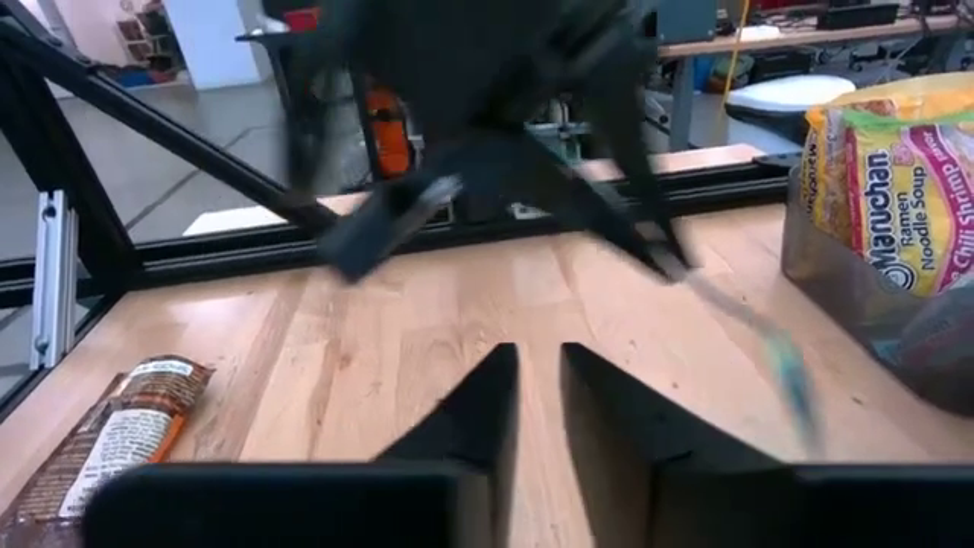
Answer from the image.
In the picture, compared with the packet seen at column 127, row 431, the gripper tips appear higher.
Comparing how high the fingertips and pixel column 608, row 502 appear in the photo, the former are higher.
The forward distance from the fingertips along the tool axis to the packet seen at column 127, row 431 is 14 cm.
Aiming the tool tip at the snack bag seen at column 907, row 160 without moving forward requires 27 cm to the right and 1 cm up.
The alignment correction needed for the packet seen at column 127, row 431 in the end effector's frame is 23 cm to the left and 13 cm down.
